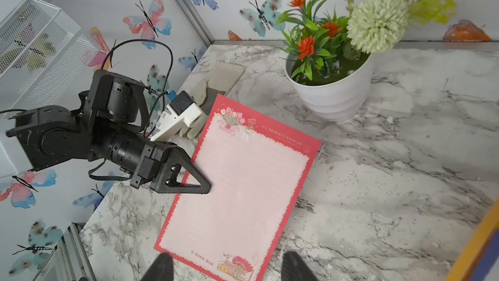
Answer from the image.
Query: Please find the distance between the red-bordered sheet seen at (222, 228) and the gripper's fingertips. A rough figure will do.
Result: 9 inches
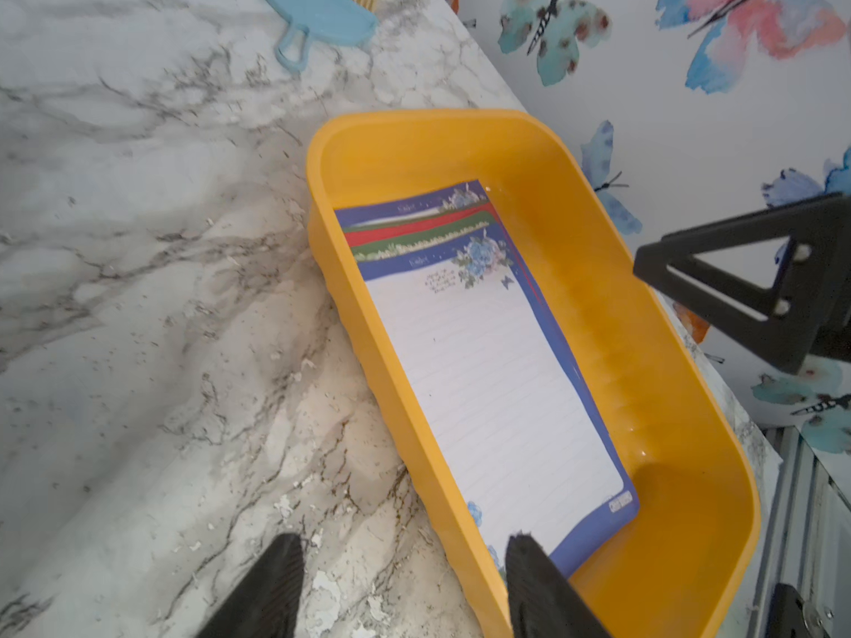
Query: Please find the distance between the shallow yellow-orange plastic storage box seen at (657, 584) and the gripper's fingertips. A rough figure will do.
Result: 10 inches
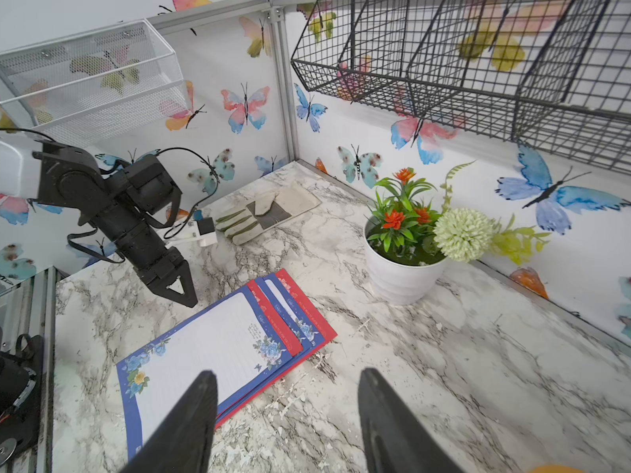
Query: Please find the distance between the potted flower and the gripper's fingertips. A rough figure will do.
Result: 13 inches
